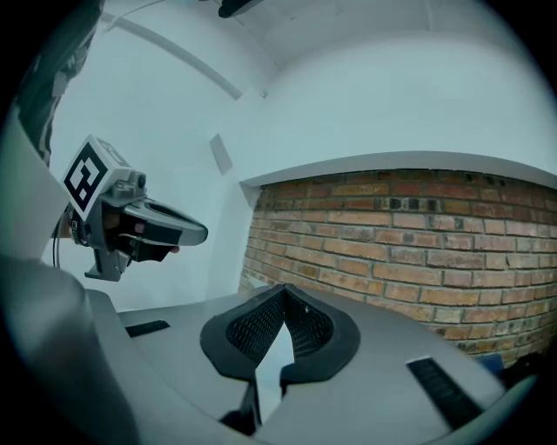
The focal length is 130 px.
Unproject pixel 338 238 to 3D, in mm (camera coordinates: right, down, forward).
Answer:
(218, 65, 476)

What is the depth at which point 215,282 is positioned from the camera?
651 mm

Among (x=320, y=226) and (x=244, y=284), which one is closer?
(x=320, y=226)

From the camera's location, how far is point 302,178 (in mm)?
657

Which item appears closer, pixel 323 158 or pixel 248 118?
pixel 323 158

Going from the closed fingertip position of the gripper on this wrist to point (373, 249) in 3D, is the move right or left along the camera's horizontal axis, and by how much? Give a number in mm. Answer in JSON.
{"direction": "right", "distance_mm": 319}

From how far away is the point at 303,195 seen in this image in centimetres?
62.8

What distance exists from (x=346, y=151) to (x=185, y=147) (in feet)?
2.691

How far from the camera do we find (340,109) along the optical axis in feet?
1.385

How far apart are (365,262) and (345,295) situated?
0.450 feet

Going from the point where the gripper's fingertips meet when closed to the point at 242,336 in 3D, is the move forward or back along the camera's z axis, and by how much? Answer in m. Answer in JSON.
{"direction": "back", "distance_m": 0.046}

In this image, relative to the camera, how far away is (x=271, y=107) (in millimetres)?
791

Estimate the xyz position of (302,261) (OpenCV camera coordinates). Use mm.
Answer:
(88, 168, 540)

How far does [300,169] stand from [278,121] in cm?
42.5

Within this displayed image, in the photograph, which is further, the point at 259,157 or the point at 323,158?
the point at 259,157

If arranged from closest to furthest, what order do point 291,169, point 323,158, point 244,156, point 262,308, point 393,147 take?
point 262,308 < point 393,147 < point 323,158 < point 291,169 < point 244,156

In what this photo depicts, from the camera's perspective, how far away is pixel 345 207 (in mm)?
489

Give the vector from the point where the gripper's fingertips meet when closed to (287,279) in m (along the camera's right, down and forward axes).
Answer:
(0.033, 0.206, 0.451)

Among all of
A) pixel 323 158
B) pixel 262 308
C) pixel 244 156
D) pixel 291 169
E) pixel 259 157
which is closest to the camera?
pixel 262 308

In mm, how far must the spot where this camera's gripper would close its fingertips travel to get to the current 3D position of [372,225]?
448

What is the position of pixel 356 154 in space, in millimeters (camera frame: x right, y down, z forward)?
(234, -212, 354)

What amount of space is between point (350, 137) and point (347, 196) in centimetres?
22.3

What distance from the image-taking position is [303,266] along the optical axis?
0.533 m

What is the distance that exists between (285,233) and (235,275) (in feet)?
1.368

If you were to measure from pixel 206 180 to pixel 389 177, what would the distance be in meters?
0.894

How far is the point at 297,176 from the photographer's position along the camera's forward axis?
23.20 inches

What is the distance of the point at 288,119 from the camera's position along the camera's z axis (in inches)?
24.11
